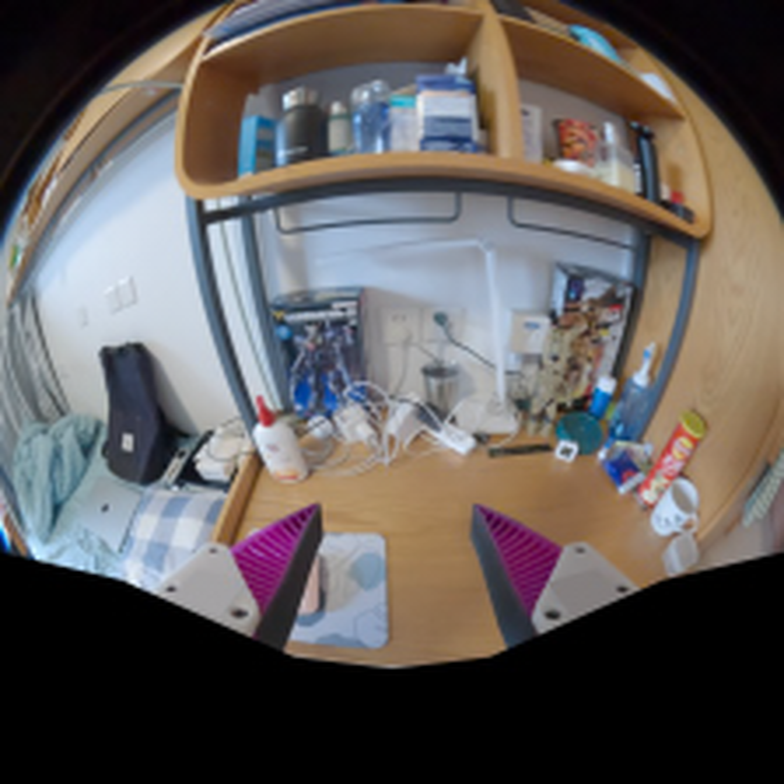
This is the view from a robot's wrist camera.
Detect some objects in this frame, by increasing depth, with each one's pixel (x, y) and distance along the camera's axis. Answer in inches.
- patterned mouse pad: [351, 610], 14.9 in
- white bottle with red cap: [278, 446], 21.0 in
- clear blue bottle: [628, 421], 22.9 in
- blue robot model box: [320, 334], 24.2 in
- white power strip: [453, 435], 24.9 in
- white desk lamp: [498, 418], 27.3 in

